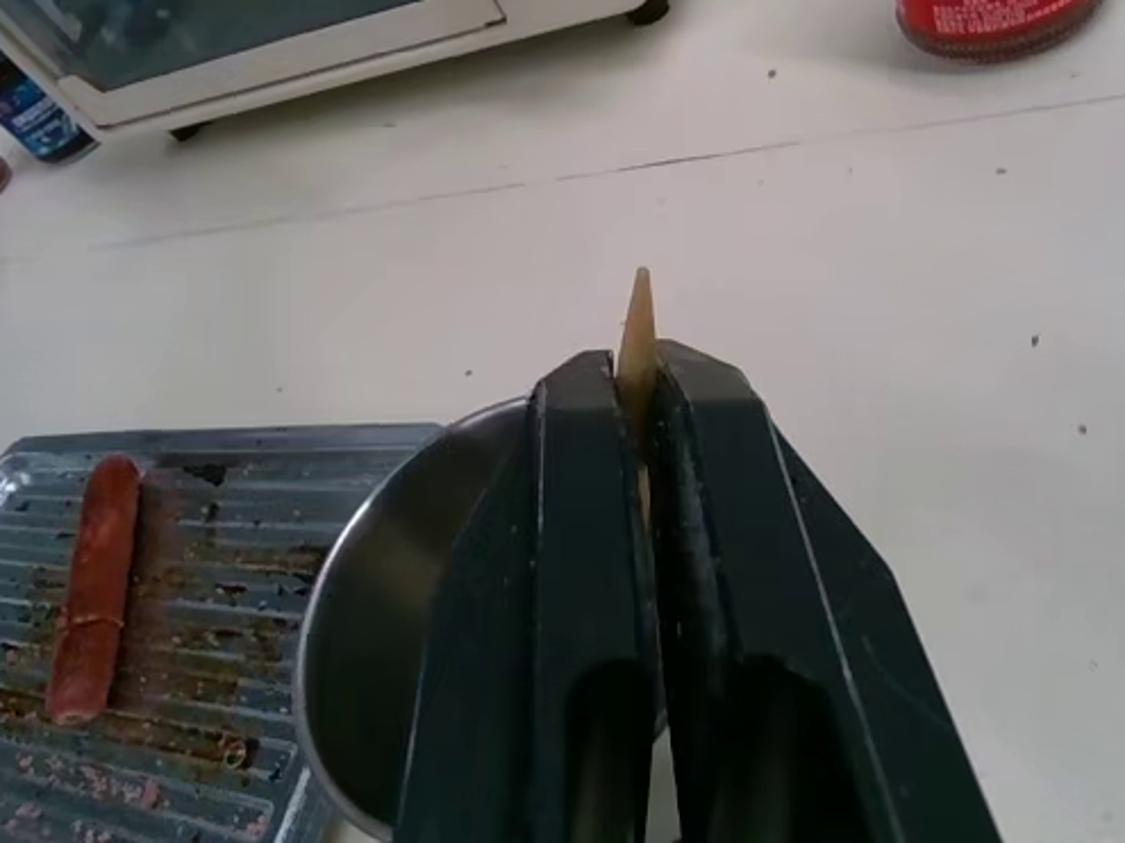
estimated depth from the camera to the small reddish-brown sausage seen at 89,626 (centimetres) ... 26.1
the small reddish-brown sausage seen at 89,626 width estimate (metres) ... 0.017
